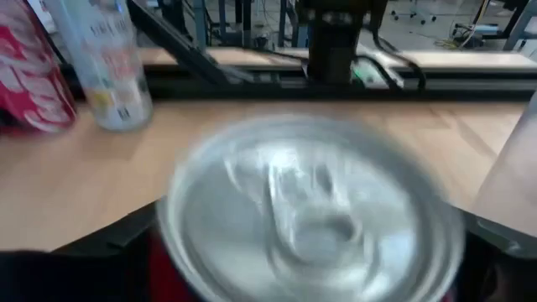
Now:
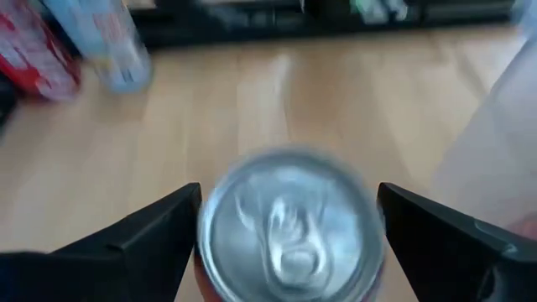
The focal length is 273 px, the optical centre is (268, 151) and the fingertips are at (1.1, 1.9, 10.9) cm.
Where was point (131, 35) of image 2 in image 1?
[137, 76]
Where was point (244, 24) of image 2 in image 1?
[250, 80]
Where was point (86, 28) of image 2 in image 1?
[92, 59]
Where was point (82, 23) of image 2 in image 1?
[90, 53]
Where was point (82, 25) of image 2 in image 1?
[90, 55]
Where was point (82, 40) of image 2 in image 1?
[86, 71]
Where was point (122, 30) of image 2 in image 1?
[130, 67]
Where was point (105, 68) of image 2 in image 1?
[102, 102]
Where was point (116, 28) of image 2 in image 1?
[124, 63]
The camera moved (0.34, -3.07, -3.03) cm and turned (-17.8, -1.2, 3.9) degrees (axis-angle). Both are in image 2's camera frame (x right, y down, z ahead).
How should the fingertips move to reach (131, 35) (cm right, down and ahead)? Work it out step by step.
Match in image 1: (137, 76)
Lens distortion: small
Without the rotation = (137, 76) rotated by (17.8, 1.2, -3.9) degrees = (117, -15)
Disparity in y = -15 - 35 = -50 px
Pixels from centre = -15 - 151 = -166 px
Depth = (focal length * move down - pixels from centre * move ahead) / disparity = (273 * (-3.07) - (-166) * (-3.03)) / (-50) = (-838.11 - 502.98) / (-50) = -1341.09 / (-50) = 26.8 cm
Right of the camera ≈ -13.7 cm
Down from the camera ≈ -11.6 cm
Offset = (right, down, depth) - fingertips = (-13.7, -11.6, 26.8) - (1.1, 1.9, 10.9) = (-14.8, -13.5, 15.9) cm
Would closing now pinch that exact spot? no
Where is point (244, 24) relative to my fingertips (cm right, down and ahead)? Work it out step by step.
Match in image 1: (250, 80)
Lens distortion: small
Without the rotation = (250, 80) rotated by (17.8, 1.2, -3.9) degrees = (245, -20)
Disparity in y = -20 - 24 = -44 px
Pixels from centre = -20 - 151 = -171 px
Depth = (focal length * move down - pixels from centre * move ahead) / disparity = (273 * (-3.07) - (-171) * (-3.03)) / (-44) = (-838.11 - 518.13) / (-44) = -1356.24 / (-44) = 30.8 cm
Right of the camera ≈ -2.8 cm
Down from the camera ≈ -14.5 cm
Offset = (right, down, depth) - fingertips = (-2.8, -14.5, 30.8) - (1.1, 1.9, 10.9) = (-3.9, -16.4, 19.9) cm
Would closing now pinch that exact spot? no
